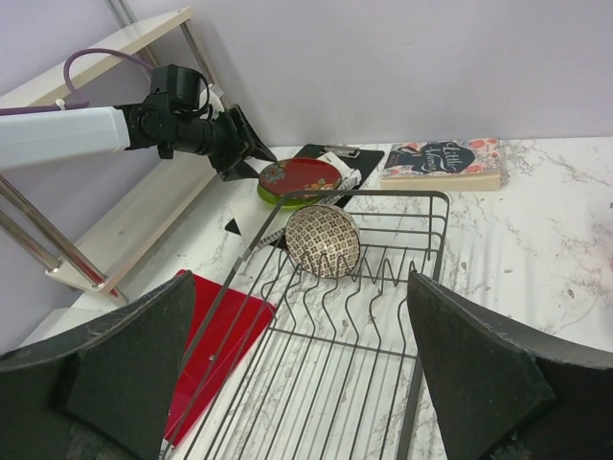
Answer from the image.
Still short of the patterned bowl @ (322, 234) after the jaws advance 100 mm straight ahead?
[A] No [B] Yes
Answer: [B] Yes
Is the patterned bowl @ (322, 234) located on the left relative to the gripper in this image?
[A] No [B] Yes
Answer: [A] No
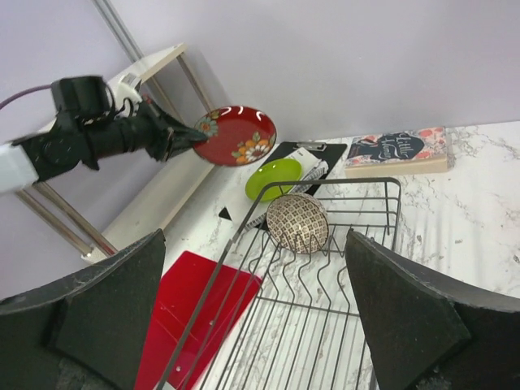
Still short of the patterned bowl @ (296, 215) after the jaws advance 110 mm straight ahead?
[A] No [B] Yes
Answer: [B] Yes
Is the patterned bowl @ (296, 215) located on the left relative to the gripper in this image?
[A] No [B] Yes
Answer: [A] No
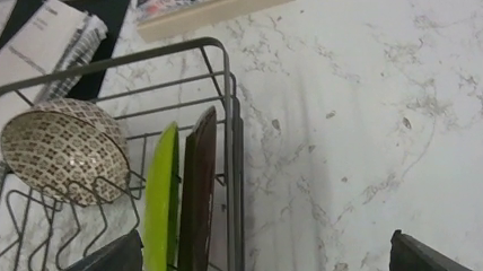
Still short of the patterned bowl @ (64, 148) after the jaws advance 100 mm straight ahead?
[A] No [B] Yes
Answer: [B] Yes
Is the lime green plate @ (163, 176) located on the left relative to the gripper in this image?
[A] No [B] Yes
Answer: [B] Yes
